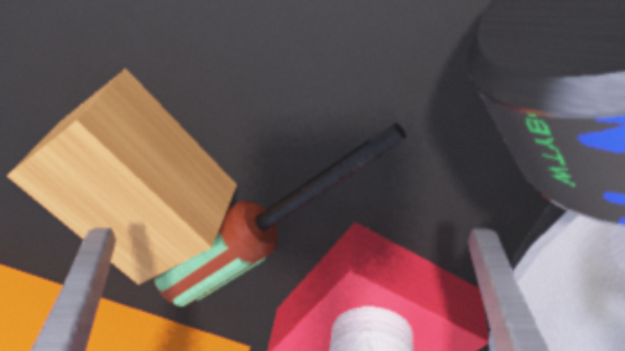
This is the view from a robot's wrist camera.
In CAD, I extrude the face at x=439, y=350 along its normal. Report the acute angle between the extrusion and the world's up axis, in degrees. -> 0°
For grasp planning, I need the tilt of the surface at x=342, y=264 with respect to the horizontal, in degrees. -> 89°
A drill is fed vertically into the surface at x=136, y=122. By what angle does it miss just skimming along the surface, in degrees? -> 0°
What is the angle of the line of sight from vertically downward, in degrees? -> 37°
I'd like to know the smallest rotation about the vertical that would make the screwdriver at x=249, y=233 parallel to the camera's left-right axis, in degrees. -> 43°
